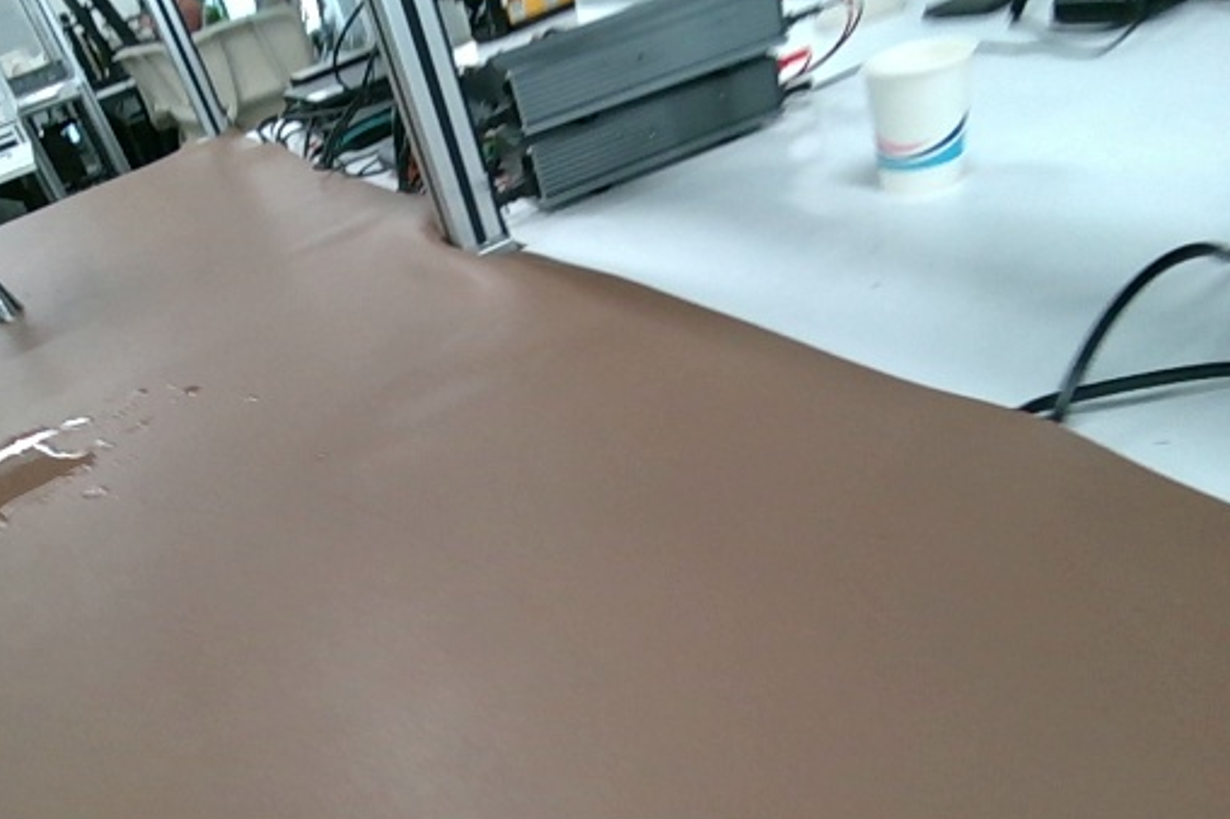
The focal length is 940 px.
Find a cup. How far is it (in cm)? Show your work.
Position in the image: (919, 80)
Edge pixels: (919, 42), (919, 192)
Size in pixels = 192 - 42 = 150 px
Physical size ≈ 9.5 cm
Depth = focal length * physical size / size in pixels = 940 * 9.5 / 150 = 59.5 cm
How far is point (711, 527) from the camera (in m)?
0.396
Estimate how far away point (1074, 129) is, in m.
0.647
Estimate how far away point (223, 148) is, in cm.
159.0
